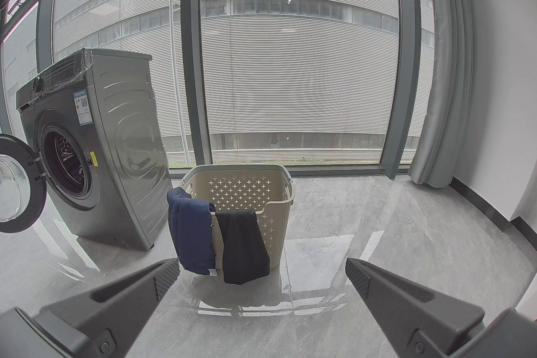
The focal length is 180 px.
- Ranking the grey washing machine and the black garment at 242,242 by distance from the camera, which comes out farther?
- The grey washing machine.
- how far away is the blue garment at 195,232 from the grey washing machine
- Approximately 18.4 inches.
- What's the depth to the beige laundry basket?
- Approximately 27.9 inches.
- I need the width of the black garment at 242,242.
- Approximately 5.1 inches.
